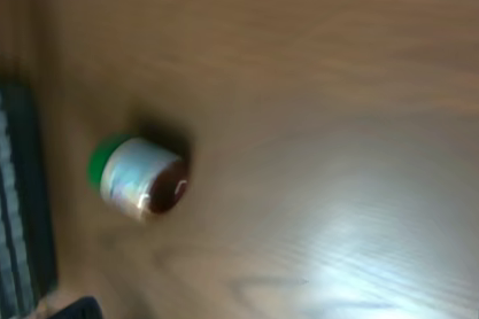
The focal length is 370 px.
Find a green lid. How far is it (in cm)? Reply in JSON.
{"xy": [110, 144], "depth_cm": 38.1}
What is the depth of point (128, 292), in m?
0.511
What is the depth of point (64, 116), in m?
0.484
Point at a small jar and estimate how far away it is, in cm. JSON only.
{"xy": [137, 172], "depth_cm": 36.4}
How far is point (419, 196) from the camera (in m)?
0.314
